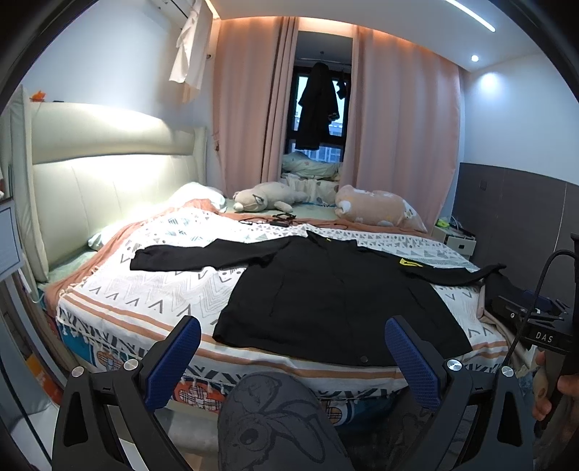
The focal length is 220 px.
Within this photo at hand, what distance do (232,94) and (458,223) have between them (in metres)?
2.420

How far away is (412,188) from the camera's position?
1795 millimetres

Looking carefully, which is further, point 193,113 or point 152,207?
point 193,113

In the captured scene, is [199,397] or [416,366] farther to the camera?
[199,397]

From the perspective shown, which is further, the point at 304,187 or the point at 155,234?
the point at 304,187

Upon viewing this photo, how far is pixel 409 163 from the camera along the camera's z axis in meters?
1.725

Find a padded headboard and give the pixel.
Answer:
(91,174)

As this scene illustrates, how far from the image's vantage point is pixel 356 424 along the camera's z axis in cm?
40.6

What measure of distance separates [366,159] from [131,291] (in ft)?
6.306

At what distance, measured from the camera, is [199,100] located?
5.222ft

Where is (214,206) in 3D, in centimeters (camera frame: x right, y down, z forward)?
(-49.7, -29.2, 137.4)

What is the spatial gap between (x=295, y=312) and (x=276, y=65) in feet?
6.654

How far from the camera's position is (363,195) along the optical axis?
1443mm

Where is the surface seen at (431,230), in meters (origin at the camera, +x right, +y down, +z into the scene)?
(1.308, -0.196, 1.758)

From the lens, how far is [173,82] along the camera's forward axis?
46.38 inches

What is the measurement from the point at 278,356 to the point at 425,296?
1.485 ft

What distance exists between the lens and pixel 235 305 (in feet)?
1.435

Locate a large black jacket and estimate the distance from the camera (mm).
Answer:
(326,290), 548 mm

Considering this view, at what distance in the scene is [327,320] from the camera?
435mm
